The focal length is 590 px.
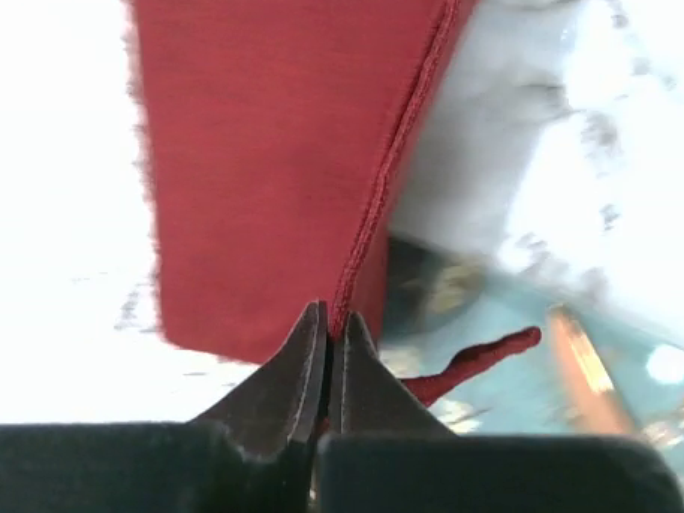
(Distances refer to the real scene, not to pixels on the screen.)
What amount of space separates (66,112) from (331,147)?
16.7cm

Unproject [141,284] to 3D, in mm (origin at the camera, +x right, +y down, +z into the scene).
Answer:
(-122, 17, 359)

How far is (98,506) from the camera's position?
1.22 inches

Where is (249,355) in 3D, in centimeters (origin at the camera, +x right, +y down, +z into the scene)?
(-5.0, 5.4, 32.1)

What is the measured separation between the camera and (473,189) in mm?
242

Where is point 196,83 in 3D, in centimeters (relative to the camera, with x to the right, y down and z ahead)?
(-6.5, -7.8, 26.4)

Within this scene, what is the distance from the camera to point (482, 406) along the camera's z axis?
0.281 metres

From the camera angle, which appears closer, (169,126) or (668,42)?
(668,42)

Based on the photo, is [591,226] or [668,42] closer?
[668,42]

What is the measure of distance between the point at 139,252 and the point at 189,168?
8.7 cm

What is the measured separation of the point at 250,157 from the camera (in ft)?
0.883

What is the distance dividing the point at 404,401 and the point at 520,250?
174mm

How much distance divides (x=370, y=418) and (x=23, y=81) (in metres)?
0.331

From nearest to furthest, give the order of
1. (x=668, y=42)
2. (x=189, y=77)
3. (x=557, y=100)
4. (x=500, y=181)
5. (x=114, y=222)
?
1. (x=668, y=42)
2. (x=557, y=100)
3. (x=500, y=181)
4. (x=189, y=77)
5. (x=114, y=222)

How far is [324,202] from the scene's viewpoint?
0.266 m

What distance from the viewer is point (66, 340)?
421mm

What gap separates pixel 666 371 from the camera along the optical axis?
0.774 feet

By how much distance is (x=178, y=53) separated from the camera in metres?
0.261

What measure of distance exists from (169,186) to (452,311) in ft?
0.497

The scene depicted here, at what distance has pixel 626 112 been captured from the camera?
0.205 m

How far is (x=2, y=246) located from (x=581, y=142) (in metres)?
0.377

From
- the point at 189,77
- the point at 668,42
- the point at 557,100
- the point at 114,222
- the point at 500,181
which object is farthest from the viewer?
the point at 114,222

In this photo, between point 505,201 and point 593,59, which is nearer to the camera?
point 593,59
